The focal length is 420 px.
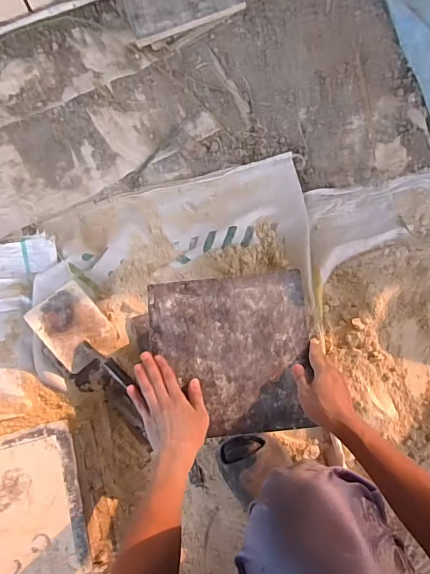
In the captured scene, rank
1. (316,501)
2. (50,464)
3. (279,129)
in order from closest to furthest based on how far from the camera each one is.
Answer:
1. (316,501)
2. (50,464)
3. (279,129)

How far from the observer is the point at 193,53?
38.88 inches

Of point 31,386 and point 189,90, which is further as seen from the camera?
point 189,90

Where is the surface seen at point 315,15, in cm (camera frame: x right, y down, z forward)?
(21.8, -57.0, 97.9)

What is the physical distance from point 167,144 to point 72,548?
2.488 feet

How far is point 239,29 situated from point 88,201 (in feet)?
1.629

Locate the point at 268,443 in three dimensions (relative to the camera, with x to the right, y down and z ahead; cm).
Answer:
(9.0, 26.5, 67.6)

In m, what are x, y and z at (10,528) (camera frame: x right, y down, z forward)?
(-0.288, 0.342, 0.566)

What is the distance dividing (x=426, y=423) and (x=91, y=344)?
1.998 feet

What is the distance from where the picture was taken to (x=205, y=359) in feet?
2.116

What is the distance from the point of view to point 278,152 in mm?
890

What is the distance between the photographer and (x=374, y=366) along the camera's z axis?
0.717 m

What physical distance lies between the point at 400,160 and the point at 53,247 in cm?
68.8

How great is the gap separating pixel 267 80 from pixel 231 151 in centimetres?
18.0

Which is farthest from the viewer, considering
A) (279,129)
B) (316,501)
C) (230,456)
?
(279,129)

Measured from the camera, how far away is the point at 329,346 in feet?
2.409

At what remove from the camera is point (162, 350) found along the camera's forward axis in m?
0.656

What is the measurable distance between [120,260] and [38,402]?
11.74 inches

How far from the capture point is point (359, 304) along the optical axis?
2.463ft

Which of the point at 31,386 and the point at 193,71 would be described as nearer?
the point at 31,386

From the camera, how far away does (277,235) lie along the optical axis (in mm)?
826

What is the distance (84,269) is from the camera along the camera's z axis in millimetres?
809

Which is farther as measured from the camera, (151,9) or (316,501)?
(151,9)
